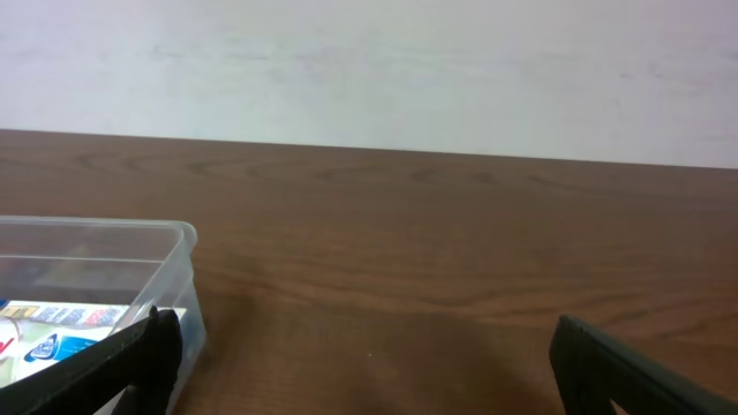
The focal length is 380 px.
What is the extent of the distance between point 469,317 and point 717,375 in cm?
17.2

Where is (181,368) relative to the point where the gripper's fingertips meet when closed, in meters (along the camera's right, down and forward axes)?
(-0.126, 0.077, 0.160)

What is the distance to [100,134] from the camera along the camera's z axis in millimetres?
667

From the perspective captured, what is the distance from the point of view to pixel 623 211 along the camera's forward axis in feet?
1.47

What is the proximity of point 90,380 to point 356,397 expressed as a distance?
0.22m

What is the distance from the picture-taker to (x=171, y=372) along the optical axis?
0.09m

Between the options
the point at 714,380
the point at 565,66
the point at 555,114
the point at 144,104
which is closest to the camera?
the point at 714,380

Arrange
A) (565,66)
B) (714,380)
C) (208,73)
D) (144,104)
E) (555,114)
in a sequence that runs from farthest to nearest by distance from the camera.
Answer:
(144,104) > (208,73) > (555,114) > (565,66) > (714,380)

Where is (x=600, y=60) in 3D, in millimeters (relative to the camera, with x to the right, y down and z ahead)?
(316, -196, 499)

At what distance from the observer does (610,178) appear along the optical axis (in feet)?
1.72

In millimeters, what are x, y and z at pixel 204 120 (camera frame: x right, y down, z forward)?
(-269, -143, 623)

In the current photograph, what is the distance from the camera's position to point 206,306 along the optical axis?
322mm

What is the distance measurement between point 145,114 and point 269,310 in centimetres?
49.6

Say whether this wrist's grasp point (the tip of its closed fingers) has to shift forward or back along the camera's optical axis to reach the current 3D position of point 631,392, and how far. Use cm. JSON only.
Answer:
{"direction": "back", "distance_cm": 2.7}

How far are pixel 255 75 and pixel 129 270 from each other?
378mm

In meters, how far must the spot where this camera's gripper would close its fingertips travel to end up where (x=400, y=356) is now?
0.20

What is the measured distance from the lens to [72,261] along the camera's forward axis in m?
0.29

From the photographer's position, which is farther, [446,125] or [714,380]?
[446,125]

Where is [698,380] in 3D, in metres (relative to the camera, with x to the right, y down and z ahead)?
(0.234, 0.123, 0.262)

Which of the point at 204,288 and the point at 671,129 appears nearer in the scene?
the point at 204,288

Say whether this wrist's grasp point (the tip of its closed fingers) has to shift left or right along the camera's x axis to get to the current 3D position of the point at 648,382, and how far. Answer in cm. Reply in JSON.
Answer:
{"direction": "right", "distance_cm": 4.9}

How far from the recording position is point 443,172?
54.1 centimetres

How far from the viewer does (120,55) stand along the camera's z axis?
58.6cm

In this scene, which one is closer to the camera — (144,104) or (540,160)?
(540,160)

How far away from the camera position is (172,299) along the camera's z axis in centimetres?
23.8

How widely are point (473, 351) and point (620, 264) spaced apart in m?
0.20

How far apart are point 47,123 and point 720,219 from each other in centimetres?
103.3
